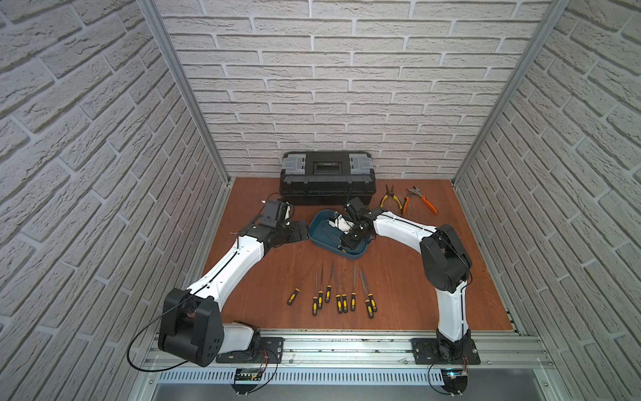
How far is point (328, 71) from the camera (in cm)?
86.6
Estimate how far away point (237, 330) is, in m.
0.58
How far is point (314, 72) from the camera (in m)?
0.87
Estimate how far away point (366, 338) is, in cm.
79.0
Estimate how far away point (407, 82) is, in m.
0.90
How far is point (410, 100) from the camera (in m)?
0.95
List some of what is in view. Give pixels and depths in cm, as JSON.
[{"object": "black plastic toolbox", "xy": [307, 178], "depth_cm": 99.5}, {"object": "file tool one", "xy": [290, 301], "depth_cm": 84.6}, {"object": "file tool two", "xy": [315, 299], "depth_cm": 85.2}, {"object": "aluminium base rail", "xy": [302, 349], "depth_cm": 76.8}, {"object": "file tool six", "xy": [344, 309], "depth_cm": 82.4}, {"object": "file tool five", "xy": [339, 302], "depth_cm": 84.2}]
